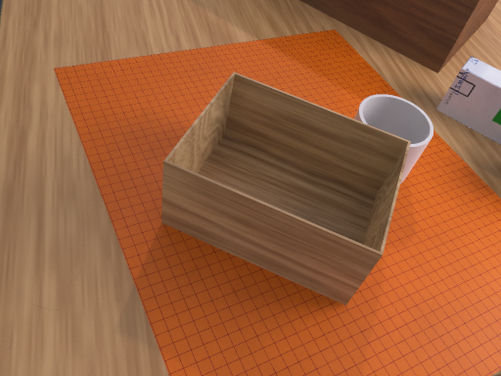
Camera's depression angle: 49 deg
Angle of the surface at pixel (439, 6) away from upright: 0 deg
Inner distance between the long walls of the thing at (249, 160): 0.111 m
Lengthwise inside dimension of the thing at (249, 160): 0.146 m
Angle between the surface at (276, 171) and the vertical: 90 deg
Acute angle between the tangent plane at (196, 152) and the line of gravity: 0 deg
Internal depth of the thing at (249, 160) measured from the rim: 0.067 m
